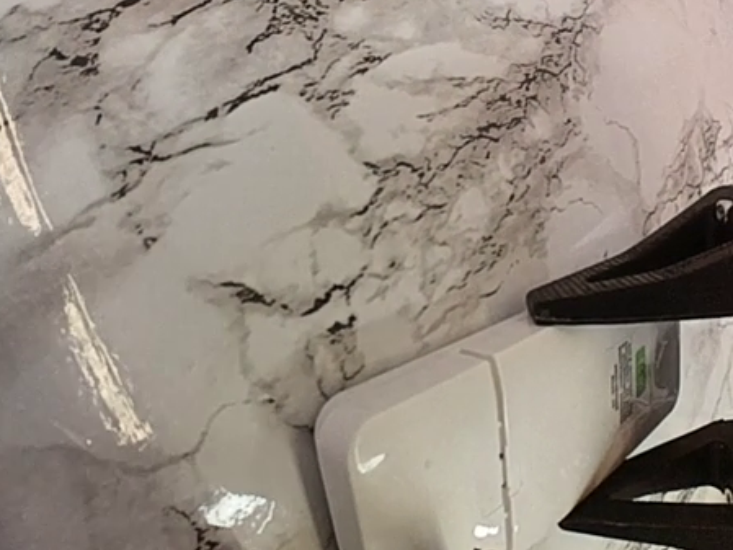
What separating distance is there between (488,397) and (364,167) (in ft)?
0.175

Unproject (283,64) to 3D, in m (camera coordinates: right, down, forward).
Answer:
(-0.016, -0.041, 0.102)

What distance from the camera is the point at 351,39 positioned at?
112 millimetres

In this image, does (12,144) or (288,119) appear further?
(288,119)

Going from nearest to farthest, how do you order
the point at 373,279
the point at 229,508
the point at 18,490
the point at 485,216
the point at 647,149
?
1. the point at 18,490
2. the point at 229,508
3. the point at 373,279
4. the point at 485,216
5. the point at 647,149

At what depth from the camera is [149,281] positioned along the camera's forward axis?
0.087m

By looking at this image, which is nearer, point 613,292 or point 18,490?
point 18,490

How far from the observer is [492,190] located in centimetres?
13.6

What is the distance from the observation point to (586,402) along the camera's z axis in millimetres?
128

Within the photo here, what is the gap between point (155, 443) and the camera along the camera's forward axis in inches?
3.38

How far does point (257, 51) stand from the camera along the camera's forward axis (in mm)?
99

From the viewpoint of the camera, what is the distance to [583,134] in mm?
163

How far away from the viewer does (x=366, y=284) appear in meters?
0.112

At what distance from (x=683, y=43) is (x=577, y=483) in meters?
0.224

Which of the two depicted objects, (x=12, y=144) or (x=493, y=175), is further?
(x=493, y=175)

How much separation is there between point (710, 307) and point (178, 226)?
0.108 m

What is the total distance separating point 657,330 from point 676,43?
0.531ft

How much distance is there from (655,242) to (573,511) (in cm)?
7.5

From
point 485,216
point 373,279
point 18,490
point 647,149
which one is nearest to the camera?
point 18,490

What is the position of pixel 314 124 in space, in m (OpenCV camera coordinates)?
(-0.010, -0.030, 0.106)

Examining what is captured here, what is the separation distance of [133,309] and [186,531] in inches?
1.61

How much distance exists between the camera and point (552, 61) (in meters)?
0.156

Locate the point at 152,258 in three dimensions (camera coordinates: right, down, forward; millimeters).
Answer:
(-36, -3, 87)
